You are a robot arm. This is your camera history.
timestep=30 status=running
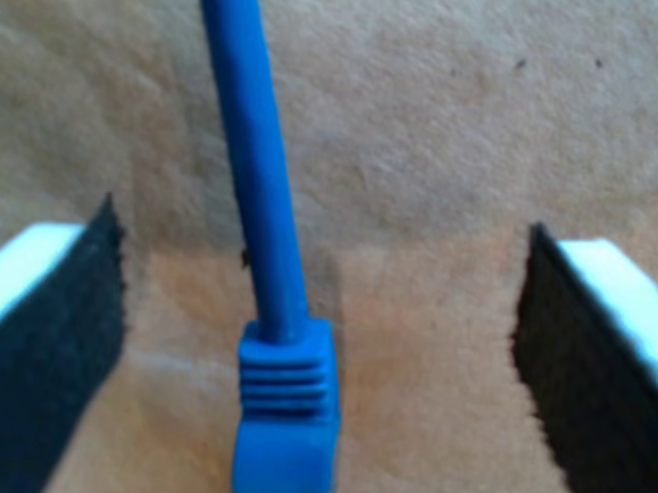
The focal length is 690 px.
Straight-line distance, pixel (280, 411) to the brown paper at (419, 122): 4.4 cm.
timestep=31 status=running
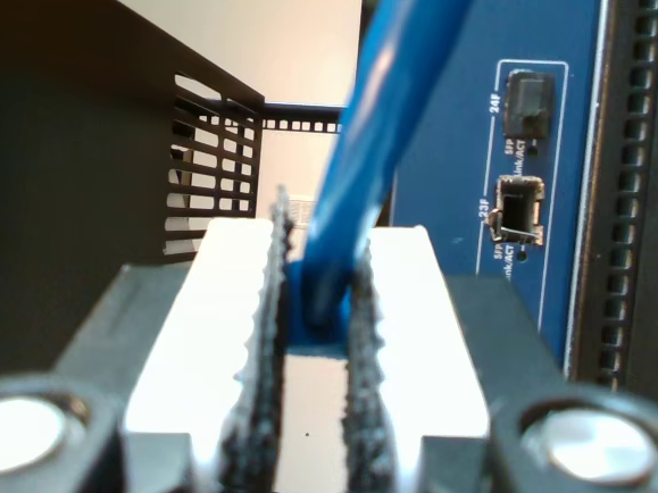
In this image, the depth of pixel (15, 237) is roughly 28.0 cm.
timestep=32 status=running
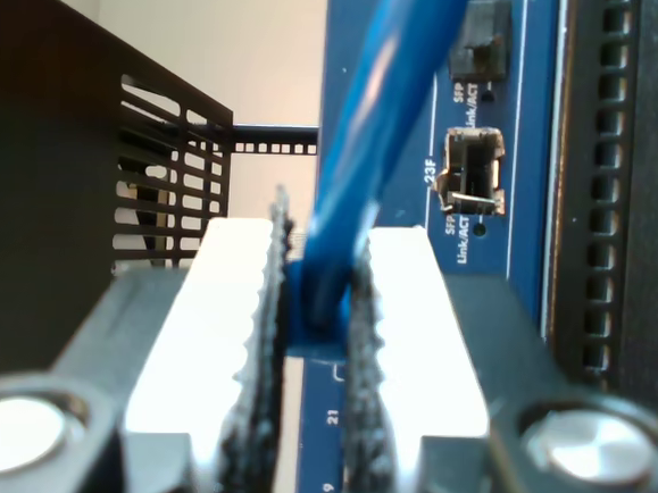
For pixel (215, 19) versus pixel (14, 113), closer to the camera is pixel (14, 113).
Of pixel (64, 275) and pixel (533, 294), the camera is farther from pixel (64, 275).
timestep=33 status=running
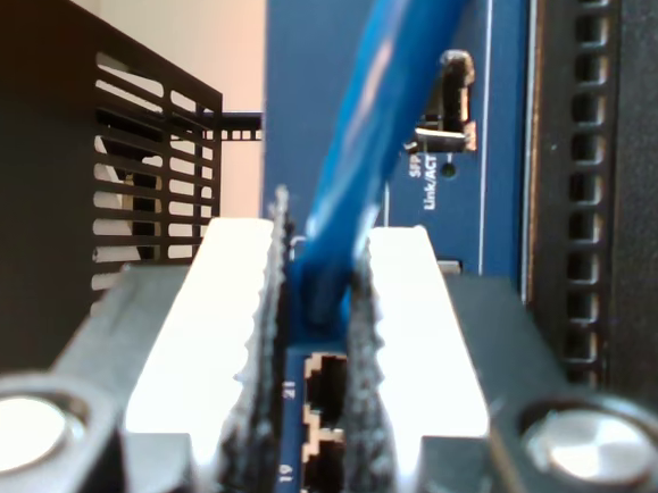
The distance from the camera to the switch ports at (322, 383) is 11.7 cm.
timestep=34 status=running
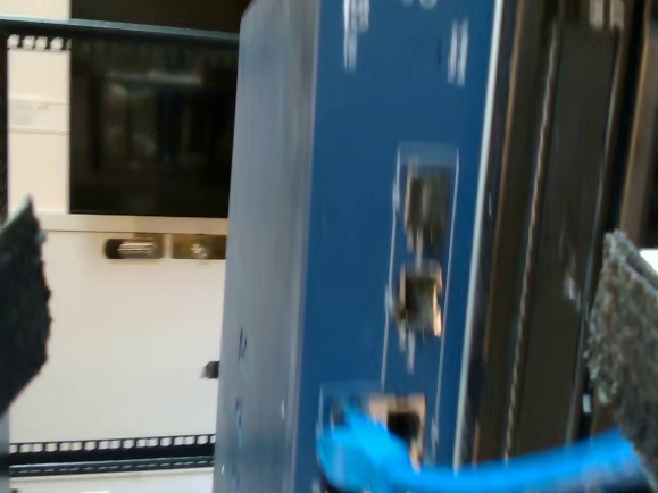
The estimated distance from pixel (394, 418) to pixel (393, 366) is 1.4 cm.
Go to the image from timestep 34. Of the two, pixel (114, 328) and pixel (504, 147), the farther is pixel (114, 328).
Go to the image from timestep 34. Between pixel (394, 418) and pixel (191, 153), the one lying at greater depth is pixel (191, 153).
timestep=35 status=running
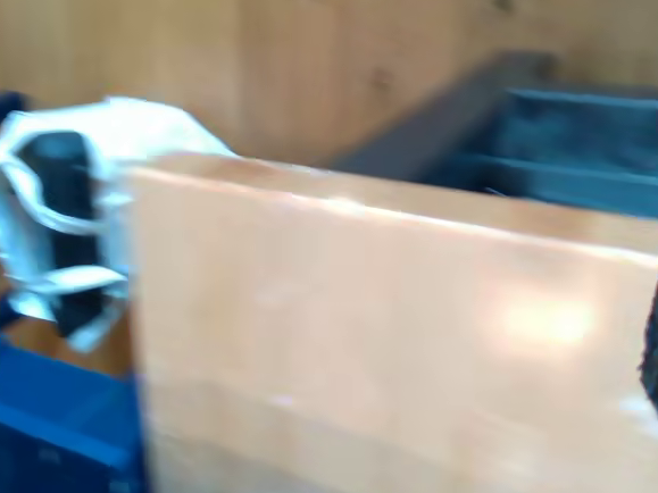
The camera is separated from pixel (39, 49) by 61.6 cm.
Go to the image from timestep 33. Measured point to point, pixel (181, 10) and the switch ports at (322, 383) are 220.1 cm apart.
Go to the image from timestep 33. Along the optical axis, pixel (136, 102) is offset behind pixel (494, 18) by 29.6 cm.
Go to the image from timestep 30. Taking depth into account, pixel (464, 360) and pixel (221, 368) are 3.9 cm apart.
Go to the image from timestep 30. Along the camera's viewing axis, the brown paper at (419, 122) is 9.7 cm out.
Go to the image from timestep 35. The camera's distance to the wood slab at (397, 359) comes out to 23.8 cm.
